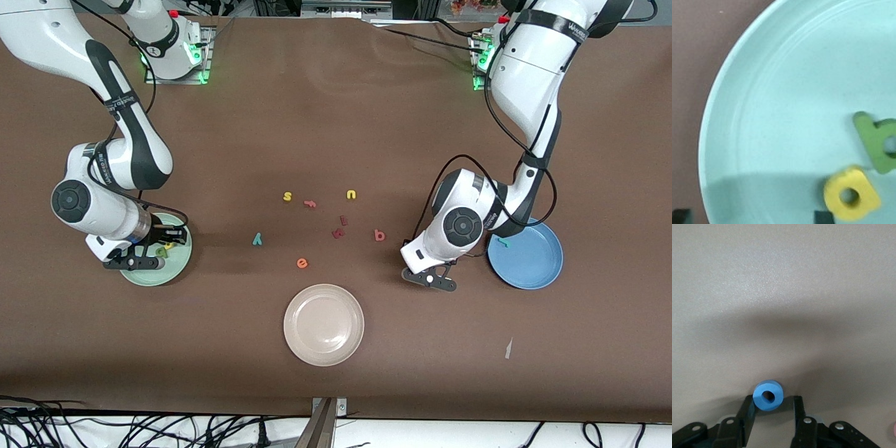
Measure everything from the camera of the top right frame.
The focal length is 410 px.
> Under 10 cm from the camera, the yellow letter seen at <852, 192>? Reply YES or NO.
NO
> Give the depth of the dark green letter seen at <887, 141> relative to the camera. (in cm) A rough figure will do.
21 cm
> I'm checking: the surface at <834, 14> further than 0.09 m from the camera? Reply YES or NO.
YES
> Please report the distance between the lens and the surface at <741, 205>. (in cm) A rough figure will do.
21 cm
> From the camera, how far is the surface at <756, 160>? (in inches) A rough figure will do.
8 in
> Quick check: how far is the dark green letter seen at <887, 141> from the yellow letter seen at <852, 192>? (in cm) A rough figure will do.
3 cm
